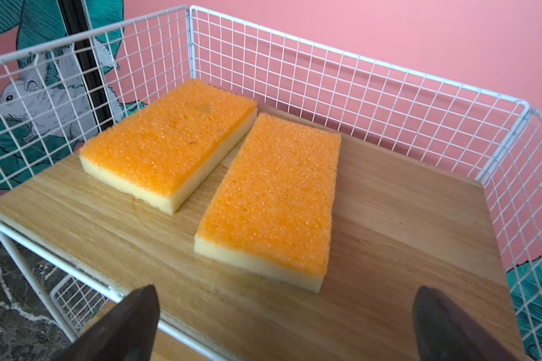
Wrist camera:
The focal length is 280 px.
How far forward is the straddled orange sponge near 155,156, measured from the fingertips along where the gripper points, in centimeters? Approximately 9.3cm
Compute the x-y correction (gripper frame, no approach) needed to point the gripper at the straddled orange sponge near 155,156. Report lengths in centimeters. Left: 7.8cm, up: 0.3cm
